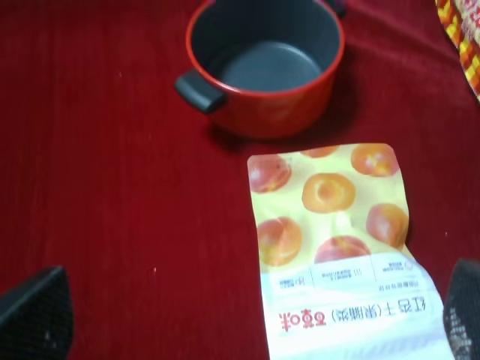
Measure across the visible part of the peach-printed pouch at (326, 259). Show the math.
Physical size ≈ 12.3 cm
Opposite edges: (259, 267), (408, 250)
Size in the image = sqrt((408 - 259)^2 + (267 - 250)^2) = 150 px
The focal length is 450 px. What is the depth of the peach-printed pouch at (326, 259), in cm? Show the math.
Depth = focal length * physical size / size in the image = 450 * 12.3 / 150 = 36.9 cm
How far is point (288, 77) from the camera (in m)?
0.48
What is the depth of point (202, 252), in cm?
39.4
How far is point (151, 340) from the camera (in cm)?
35.9
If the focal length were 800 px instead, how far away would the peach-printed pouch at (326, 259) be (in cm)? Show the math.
Depth = focal length * physical size / size in the image = 800 * 12.3 / 150 = 65.6 cm
